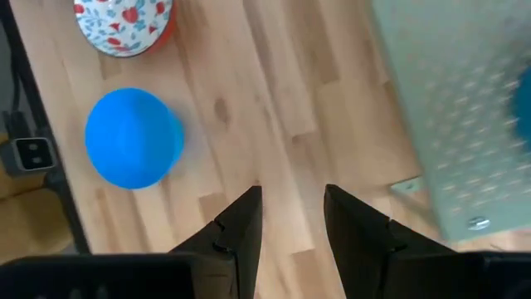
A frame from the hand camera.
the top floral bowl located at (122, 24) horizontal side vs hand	left
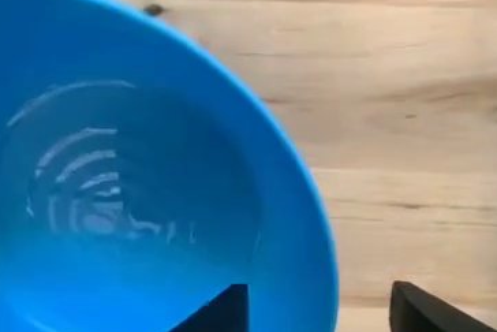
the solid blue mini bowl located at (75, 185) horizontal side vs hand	left
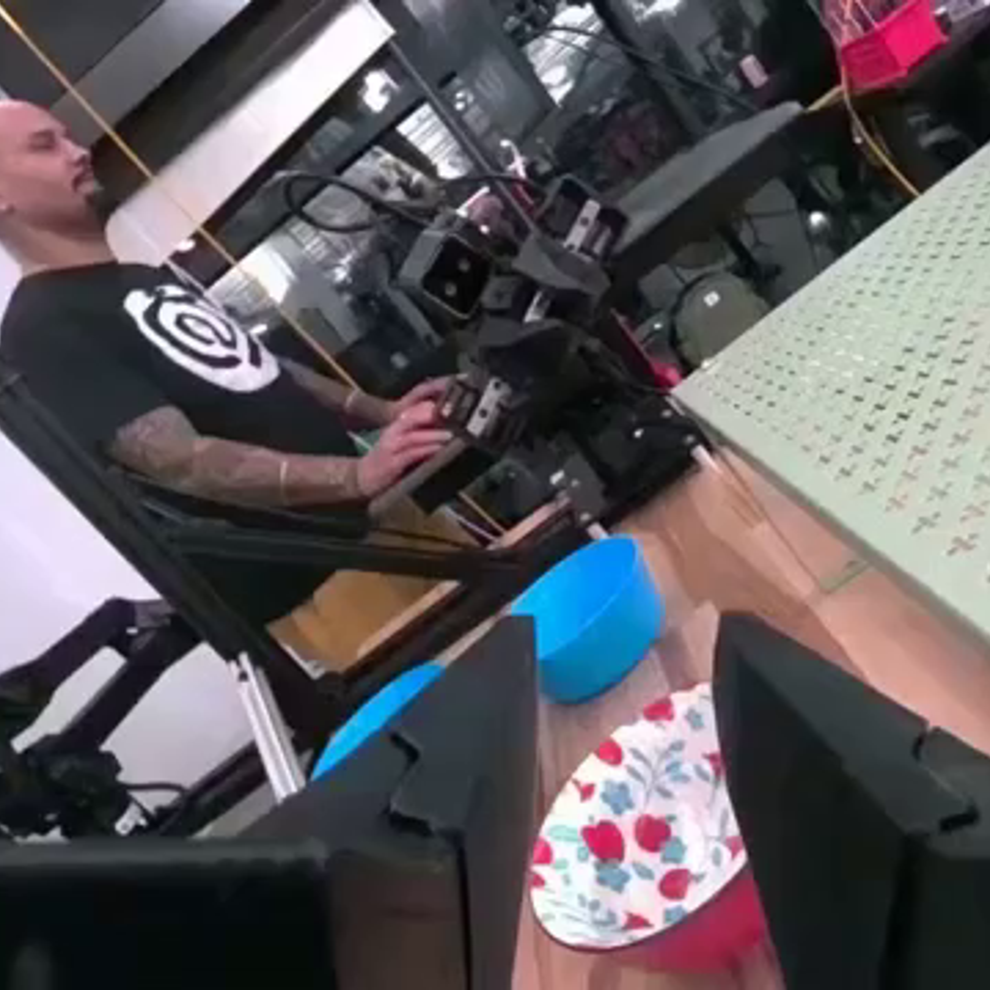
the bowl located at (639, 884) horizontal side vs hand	right
